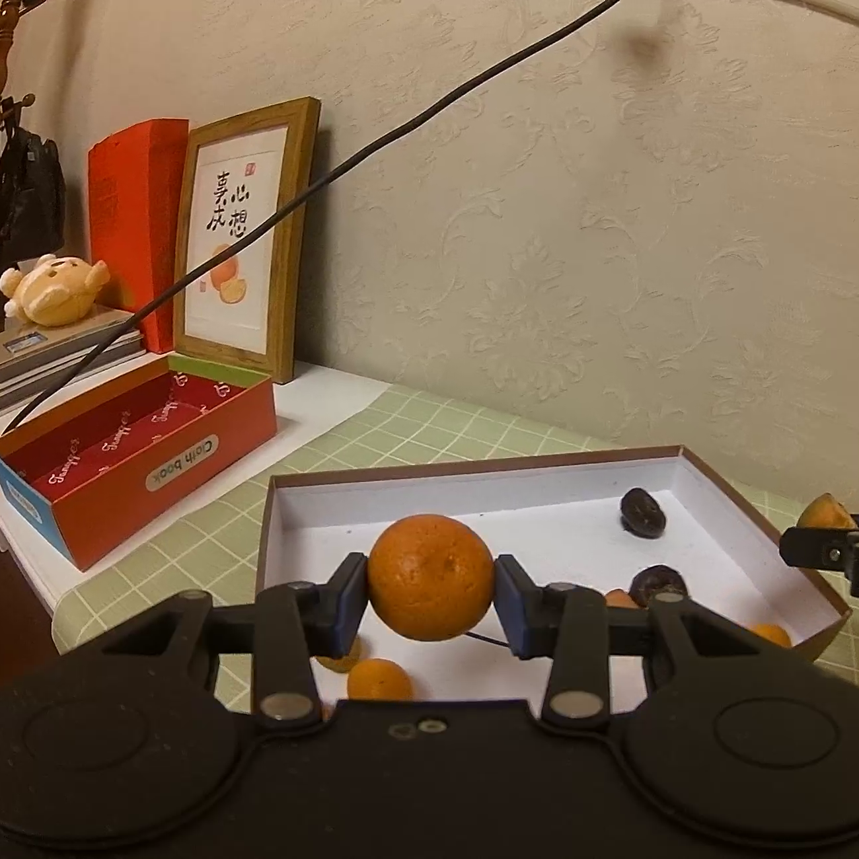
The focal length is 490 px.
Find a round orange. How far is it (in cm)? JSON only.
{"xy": [431, 577], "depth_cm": 13.7}
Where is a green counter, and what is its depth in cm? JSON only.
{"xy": [446, 423], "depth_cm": 49.4}
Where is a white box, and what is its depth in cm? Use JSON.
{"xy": [578, 478], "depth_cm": 37.4}
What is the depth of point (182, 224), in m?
0.60
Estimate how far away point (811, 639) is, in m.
0.20
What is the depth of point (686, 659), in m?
0.07
